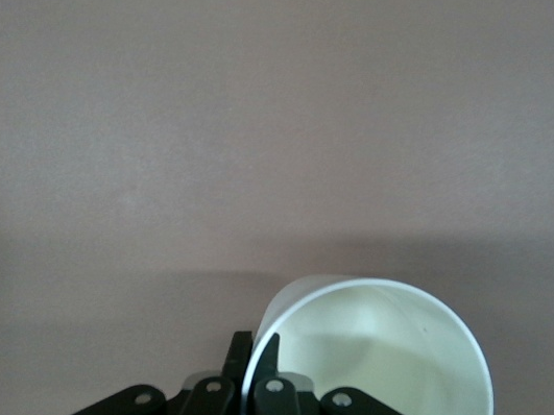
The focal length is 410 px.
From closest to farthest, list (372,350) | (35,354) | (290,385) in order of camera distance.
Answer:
(290,385) → (372,350) → (35,354)

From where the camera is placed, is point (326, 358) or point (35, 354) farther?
point (35, 354)

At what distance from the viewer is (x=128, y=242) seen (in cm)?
24.1

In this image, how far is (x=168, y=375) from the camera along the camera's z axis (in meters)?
0.240

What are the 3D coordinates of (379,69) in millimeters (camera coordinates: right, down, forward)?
(61, -82, 242)

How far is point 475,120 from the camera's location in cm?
24.2

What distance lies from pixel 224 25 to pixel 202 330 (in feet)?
0.597

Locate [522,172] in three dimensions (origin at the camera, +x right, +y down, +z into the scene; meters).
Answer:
(0.148, -0.021, 0.242)

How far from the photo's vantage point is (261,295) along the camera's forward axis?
0.790ft

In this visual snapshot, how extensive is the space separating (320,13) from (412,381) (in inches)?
8.12

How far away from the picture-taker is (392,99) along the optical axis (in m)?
0.242

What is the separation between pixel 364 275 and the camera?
0.792 ft

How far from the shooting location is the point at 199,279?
0.790ft

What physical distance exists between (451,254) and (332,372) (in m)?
0.103

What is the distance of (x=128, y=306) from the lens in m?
0.240

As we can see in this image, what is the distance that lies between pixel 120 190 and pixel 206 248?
0.062 meters

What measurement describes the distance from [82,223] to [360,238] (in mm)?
166

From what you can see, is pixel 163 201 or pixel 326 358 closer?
pixel 326 358

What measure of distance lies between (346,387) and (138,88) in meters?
0.204

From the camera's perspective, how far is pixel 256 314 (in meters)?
0.240

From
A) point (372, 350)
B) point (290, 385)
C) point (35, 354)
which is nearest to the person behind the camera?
point (290, 385)

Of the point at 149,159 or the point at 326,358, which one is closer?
the point at 326,358

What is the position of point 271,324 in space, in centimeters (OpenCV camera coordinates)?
(-0.2, 3.9, 13.3)
